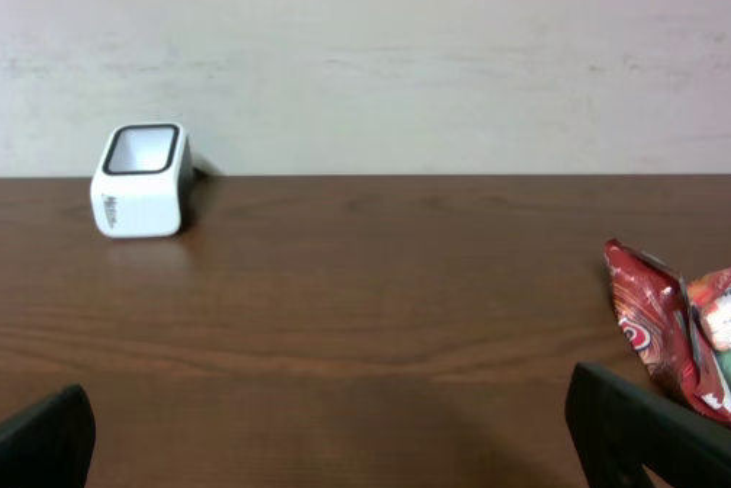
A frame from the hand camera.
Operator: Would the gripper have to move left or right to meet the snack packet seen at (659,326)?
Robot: Right.
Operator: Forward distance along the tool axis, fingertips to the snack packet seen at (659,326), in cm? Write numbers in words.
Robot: Twenty-one centimetres.
